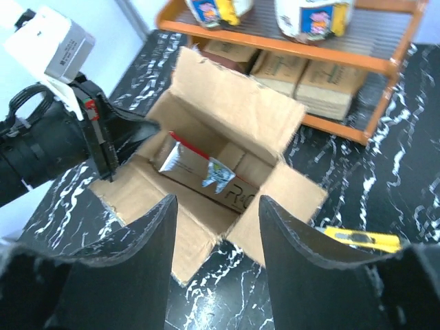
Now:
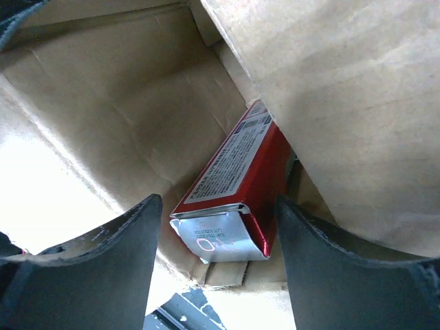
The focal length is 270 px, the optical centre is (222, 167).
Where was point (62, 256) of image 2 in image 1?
on the gripper
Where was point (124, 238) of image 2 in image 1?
on the gripper
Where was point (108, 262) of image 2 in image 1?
on the gripper
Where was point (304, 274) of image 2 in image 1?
on the gripper
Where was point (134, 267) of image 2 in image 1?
on the gripper
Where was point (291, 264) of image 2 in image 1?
on the gripper
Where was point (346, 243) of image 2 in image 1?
on the gripper
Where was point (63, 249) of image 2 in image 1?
on the gripper
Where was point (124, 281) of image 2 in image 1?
on the gripper
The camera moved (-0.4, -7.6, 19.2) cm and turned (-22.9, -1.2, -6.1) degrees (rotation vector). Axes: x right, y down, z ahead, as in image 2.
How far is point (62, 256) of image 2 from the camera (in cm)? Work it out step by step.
Same point in image 1: it moves with the camera, so can't triangulate
Depth by eye ≈ 6.9 cm
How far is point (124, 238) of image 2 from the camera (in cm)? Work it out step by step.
Same point in image 1: it moves with the camera, so can't triangulate
Depth by eye ≈ 9.5 cm
